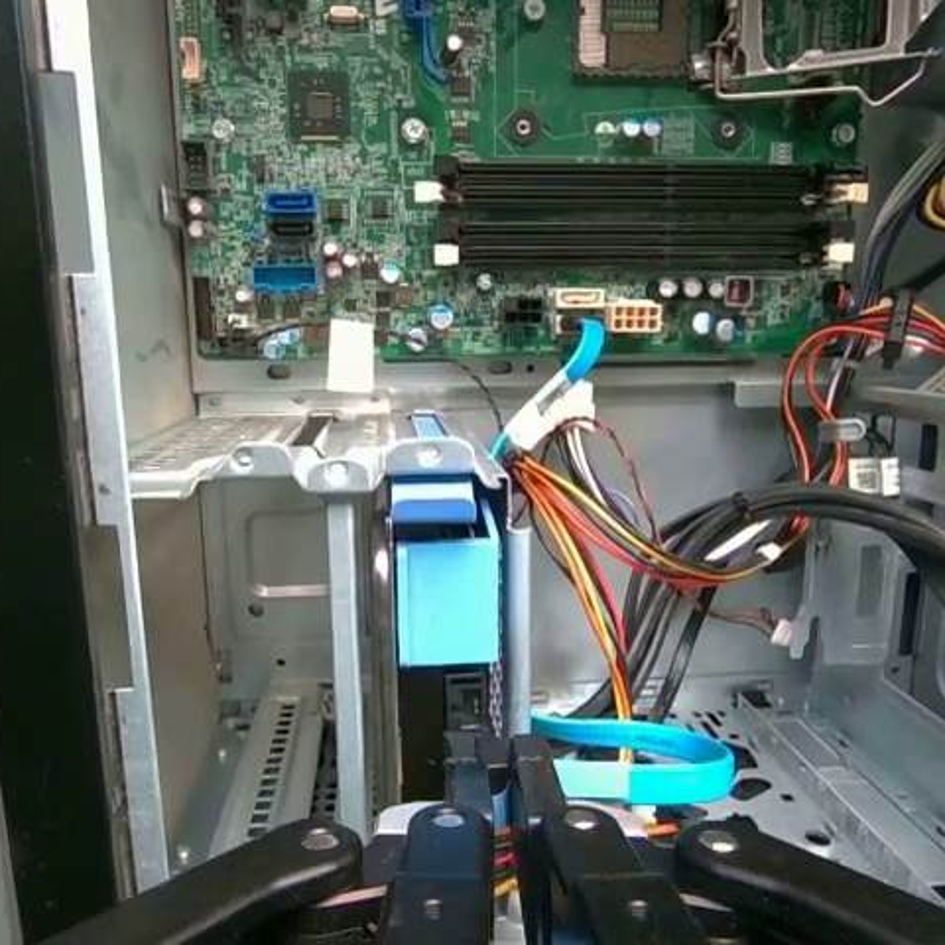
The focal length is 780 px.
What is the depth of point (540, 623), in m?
0.327
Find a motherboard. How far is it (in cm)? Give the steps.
Pixel: (463, 176)
Endpoints: (182, 179), (857, 179)
Size in pixels = 857 - 182 = 675 px
True size ~ 23.7 cm
Depth = focal length * true size / size in pixels = 780 * 23.7 / 675 = 27.4 cm
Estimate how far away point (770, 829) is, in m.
0.253
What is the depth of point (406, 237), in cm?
28.1
